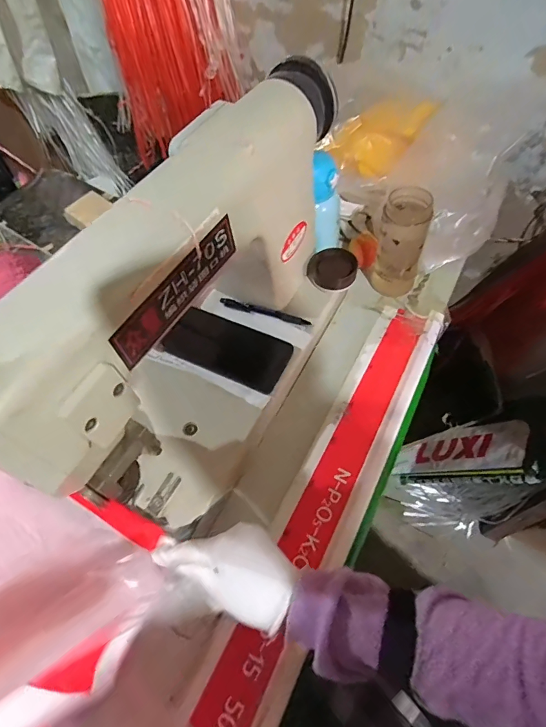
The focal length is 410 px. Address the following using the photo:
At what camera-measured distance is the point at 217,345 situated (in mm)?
601

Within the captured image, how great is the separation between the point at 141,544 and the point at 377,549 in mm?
808

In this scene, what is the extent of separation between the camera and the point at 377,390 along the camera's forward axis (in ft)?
1.81

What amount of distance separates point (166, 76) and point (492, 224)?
2.326 feet

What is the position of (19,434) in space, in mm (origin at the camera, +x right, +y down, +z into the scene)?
(-170, 47, 272)

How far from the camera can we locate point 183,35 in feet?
2.59

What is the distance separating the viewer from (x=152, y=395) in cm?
53.1

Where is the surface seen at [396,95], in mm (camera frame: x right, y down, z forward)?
(239, -519, 785)

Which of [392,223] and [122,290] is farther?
[392,223]

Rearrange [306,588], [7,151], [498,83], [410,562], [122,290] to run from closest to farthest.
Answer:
[122,290]
[306,588]
[498,83]
[410,562]
[7,151]

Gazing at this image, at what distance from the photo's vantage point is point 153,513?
0.44 metres

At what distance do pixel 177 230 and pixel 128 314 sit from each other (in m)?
0.08

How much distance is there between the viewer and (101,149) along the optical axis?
126.8 centimetres

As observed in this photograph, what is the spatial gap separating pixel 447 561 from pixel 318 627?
0.83m

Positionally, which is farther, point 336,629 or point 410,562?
point 410,562

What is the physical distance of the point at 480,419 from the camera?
0.98 meters

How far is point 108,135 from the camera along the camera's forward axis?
47.55 inches

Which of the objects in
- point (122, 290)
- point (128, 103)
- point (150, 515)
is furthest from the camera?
point (128, 103)

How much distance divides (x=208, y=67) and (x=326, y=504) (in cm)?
87.0

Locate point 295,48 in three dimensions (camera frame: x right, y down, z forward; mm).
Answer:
(46, -646, 833)

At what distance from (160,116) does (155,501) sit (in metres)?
0.84

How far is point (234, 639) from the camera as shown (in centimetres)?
41.7

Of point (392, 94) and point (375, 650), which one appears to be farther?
point (392, 94)
